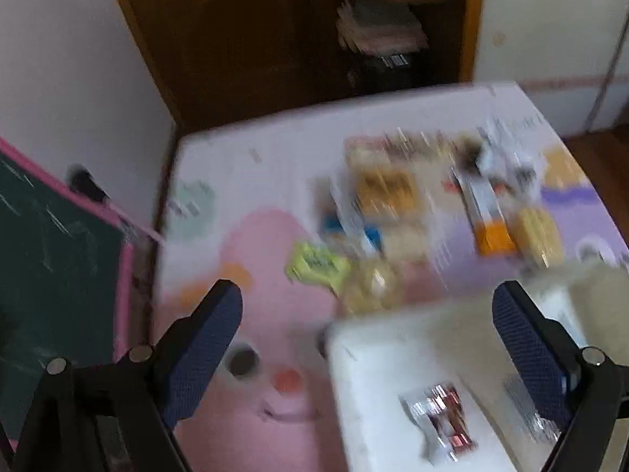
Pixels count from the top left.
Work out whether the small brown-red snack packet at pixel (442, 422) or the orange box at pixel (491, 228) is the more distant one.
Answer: The orange box.
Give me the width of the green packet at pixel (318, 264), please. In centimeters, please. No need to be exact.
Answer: 5 centimeters.
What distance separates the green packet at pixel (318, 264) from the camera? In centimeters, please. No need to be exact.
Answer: 39 centimeters.
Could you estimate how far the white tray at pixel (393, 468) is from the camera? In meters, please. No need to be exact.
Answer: 0.25 meters.
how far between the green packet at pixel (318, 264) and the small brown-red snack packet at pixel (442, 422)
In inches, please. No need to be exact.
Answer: 9 inches.
